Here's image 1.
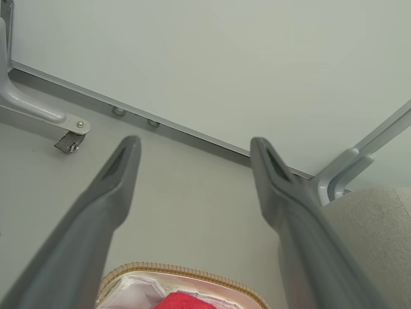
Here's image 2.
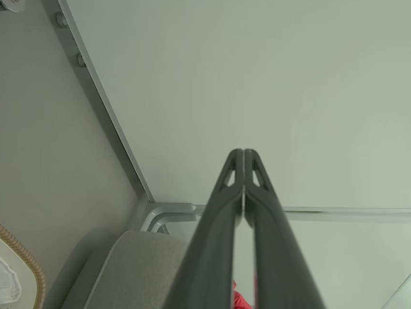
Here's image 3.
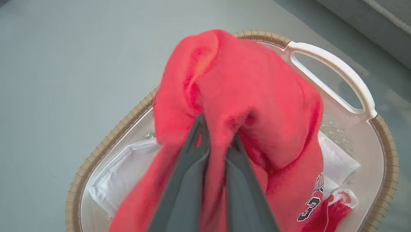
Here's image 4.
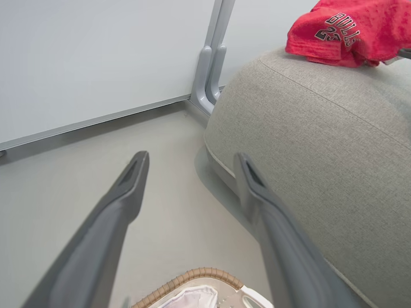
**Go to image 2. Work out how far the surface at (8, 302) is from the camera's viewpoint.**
404 mm

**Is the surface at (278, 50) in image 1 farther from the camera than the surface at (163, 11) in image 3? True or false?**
true

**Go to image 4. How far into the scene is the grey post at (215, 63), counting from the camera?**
676 mm

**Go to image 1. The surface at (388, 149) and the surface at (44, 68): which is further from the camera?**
the surface at (388, 149)

